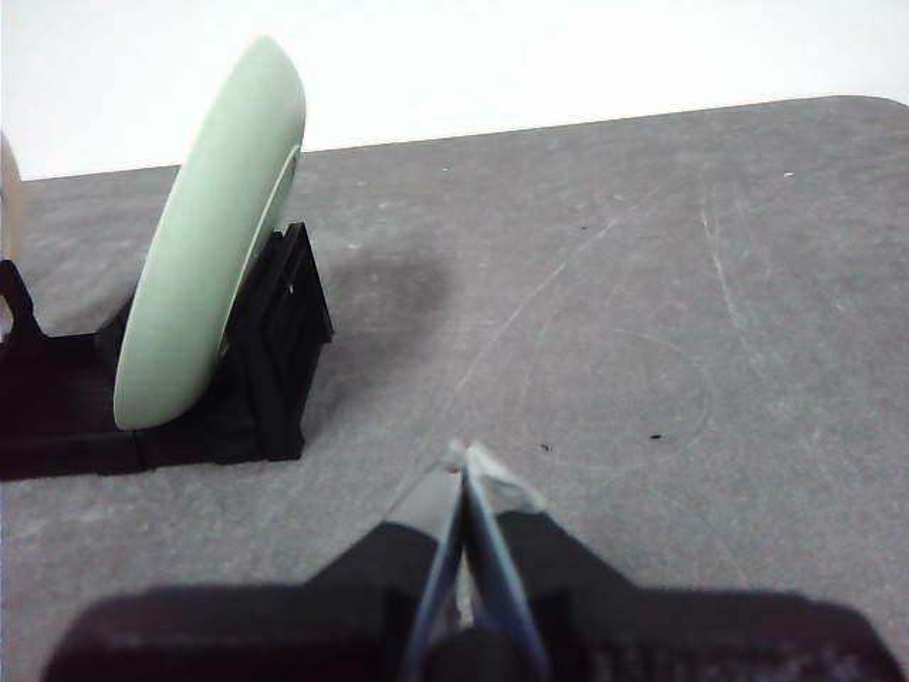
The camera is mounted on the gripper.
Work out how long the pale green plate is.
17.2 cm
